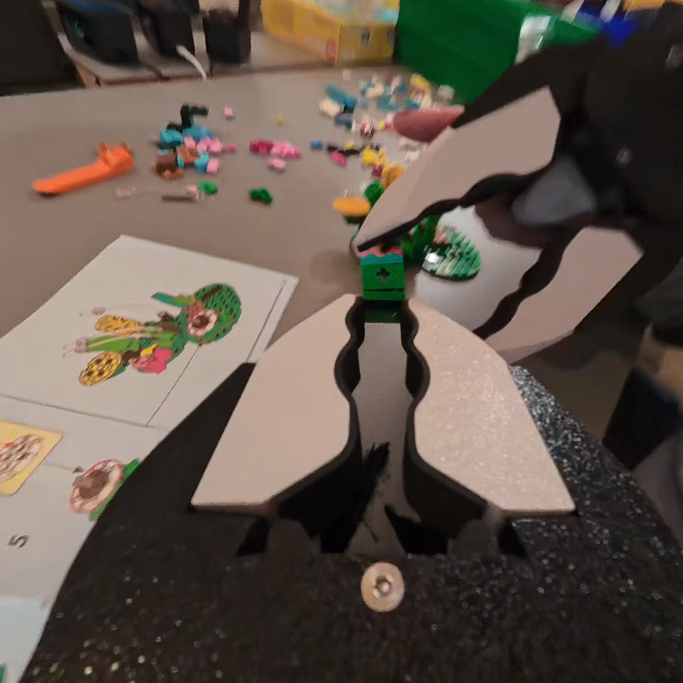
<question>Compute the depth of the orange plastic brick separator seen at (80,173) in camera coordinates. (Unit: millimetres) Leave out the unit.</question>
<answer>308</answer>
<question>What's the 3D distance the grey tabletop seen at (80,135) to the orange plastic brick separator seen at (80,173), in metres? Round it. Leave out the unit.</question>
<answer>0.08</answer>
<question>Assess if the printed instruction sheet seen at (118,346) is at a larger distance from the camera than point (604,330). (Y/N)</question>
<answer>N</answer>
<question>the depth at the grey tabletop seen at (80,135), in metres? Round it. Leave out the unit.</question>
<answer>0.36</answer>
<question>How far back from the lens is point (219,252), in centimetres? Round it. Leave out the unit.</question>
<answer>28</answer>
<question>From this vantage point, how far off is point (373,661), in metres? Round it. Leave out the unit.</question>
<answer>0.04</answer>
